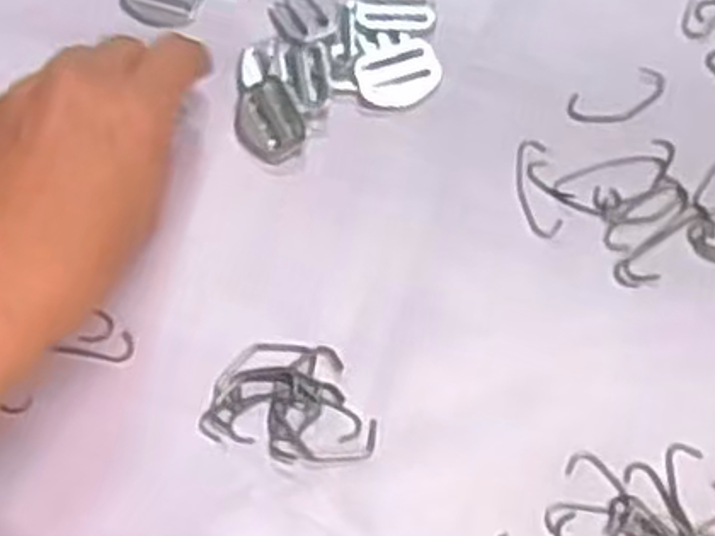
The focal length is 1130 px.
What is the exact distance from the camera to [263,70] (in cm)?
44.2

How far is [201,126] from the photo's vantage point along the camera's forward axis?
437 millimetres

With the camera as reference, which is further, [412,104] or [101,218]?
[412,104]

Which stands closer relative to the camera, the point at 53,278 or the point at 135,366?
the point at 53,278

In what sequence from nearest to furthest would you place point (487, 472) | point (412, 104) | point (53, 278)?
point (53, 278) → point (487, 472) → point (412, 104)

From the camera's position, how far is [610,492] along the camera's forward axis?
0.383 meters

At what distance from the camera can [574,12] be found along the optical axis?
460 millimetres

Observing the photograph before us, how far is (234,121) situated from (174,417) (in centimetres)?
11.8

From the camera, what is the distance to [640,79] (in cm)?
44.7

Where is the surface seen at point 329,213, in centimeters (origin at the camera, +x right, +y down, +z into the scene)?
(-1.1, -2.0, 42.3)

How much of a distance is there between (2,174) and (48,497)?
115 millimetres

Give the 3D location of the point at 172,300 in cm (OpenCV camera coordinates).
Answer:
(-6.7, 1.2, 40.8)

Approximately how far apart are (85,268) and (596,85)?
217mm

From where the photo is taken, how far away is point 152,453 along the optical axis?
0.388 metres

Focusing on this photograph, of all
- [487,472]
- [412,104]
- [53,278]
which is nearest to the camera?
[53,278]

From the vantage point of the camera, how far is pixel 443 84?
1.464 feet

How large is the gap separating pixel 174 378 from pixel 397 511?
90 millimetres

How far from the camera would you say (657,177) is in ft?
1.410

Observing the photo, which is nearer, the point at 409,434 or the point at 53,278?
the point at 53,278

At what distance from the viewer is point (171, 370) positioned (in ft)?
1.308

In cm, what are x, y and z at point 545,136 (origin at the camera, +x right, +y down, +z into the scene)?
(7.2, -5.0, 43.7)

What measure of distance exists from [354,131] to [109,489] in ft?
0.529
